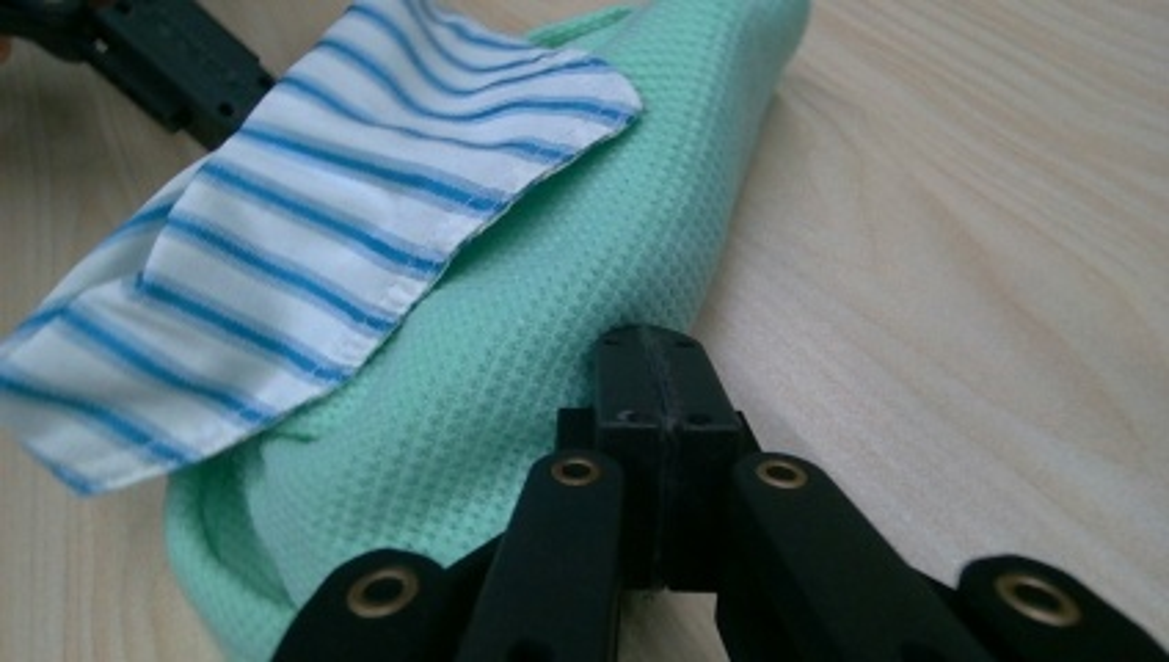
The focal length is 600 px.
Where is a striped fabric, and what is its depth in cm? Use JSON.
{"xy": [241, 296], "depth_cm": 11.3}
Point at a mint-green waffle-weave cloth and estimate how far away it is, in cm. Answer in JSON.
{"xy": [392, 467], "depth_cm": 8.4}
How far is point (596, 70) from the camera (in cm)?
11.4
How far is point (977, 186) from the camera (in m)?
0.14
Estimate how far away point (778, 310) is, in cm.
13.0
